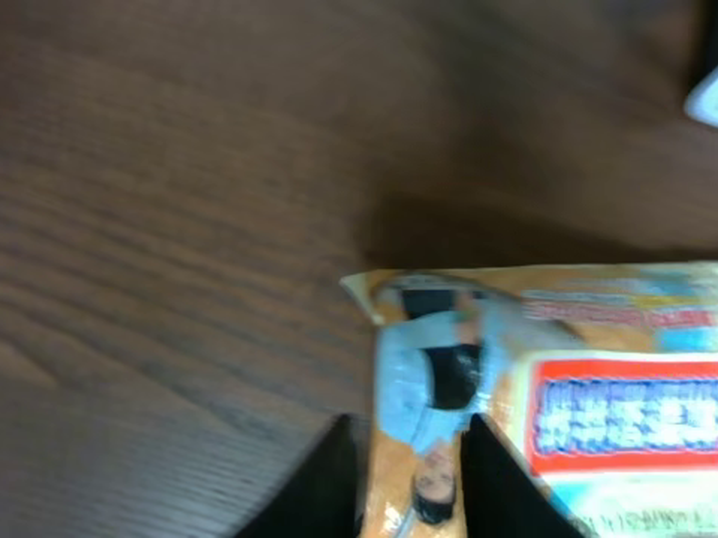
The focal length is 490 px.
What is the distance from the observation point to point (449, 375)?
0.161 meters

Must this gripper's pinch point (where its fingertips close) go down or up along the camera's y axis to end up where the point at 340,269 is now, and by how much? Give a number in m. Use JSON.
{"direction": "up", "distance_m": 0.034}

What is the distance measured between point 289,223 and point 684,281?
0.170 meters

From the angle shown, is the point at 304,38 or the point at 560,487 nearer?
the point at 560,487

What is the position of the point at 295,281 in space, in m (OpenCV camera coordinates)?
(-0.027, 0.006, 0.218)

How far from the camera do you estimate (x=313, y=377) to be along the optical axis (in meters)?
0.214

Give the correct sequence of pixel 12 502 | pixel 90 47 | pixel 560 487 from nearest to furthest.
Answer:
1. pixel 560 487
2. pixel 12 502
3. pixel 90 47

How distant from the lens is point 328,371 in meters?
0.214

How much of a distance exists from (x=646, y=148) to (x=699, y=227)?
4.7cm

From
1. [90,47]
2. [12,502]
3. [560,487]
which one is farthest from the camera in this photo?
[90,47]

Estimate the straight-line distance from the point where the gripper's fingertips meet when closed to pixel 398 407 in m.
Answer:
0.071

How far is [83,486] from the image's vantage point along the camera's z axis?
8.18 inches

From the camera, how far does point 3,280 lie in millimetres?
217

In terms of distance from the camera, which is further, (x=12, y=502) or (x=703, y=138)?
(x=703, y=138)

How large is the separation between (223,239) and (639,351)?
175 mm

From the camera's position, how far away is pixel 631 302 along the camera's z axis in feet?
0.588

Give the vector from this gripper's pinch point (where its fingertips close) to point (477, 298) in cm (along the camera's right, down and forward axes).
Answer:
(3.5, -2.3, 7.7)

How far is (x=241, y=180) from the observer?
22.3cm

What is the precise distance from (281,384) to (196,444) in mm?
42

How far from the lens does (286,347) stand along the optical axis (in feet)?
0.706

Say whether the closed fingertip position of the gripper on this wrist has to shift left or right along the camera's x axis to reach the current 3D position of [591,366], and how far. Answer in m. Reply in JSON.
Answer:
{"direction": "right", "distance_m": 0.075}

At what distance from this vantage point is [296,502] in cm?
6.6

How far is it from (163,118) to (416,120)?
0.114 meters

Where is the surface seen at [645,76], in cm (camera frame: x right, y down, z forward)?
(14.5, -9.8, 23.3)

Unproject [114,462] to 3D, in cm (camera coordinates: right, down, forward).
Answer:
(-10.0, 8.0, 20.9)

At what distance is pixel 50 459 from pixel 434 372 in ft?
0.537
